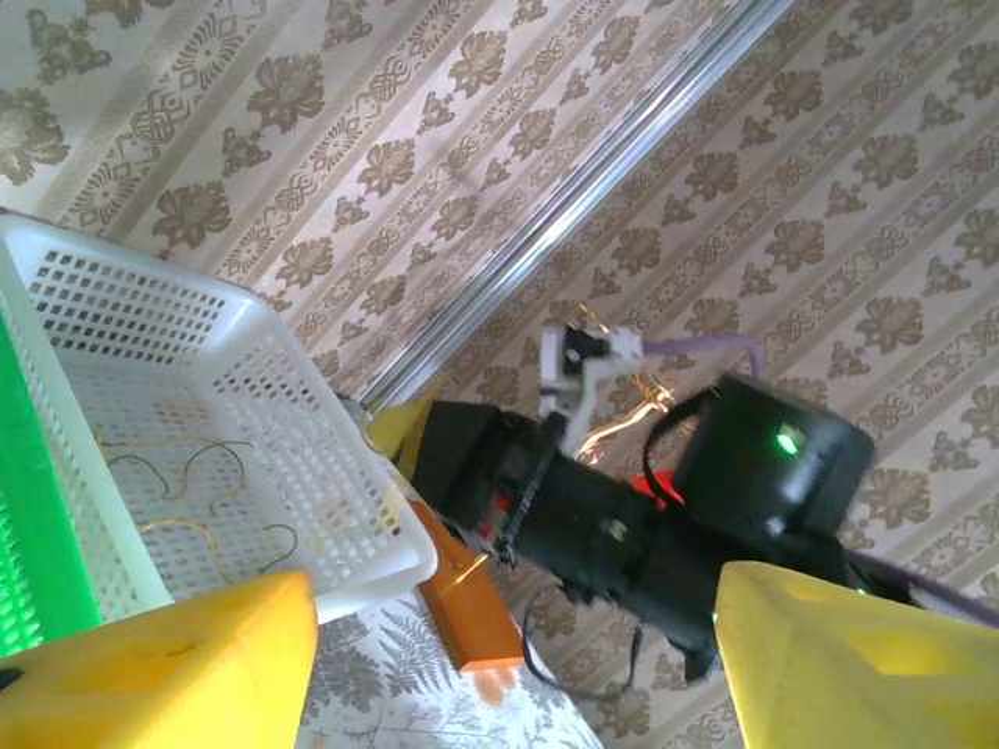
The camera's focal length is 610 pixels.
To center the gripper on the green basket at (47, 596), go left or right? left
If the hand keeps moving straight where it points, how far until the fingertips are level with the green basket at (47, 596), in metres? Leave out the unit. 0.130
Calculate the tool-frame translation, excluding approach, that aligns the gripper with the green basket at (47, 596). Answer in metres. 0.208 left; 0.136 down
